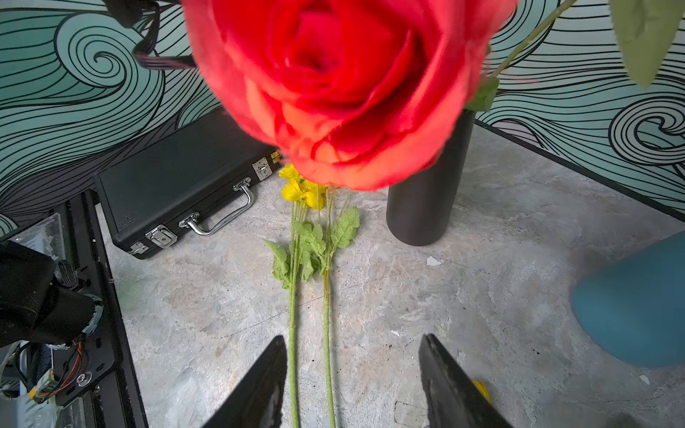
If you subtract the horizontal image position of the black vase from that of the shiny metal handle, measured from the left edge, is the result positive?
no
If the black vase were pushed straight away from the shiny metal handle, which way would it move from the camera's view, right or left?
right
